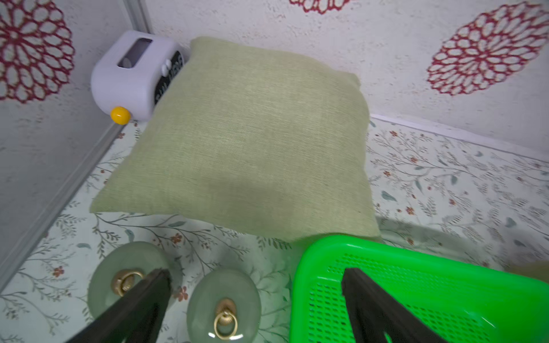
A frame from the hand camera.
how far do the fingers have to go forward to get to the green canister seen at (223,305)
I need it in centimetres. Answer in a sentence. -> The approach-axis offset between the TCP and the green canister seen at (223,305) is 5.6 cm.
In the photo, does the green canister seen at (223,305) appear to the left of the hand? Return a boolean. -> True
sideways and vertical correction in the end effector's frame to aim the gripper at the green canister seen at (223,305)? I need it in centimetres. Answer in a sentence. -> The sideways and vertical offset from the gripper's axis to the green canister seen at (223,305) is 4.1 cm to the left and 11.9 cm down.
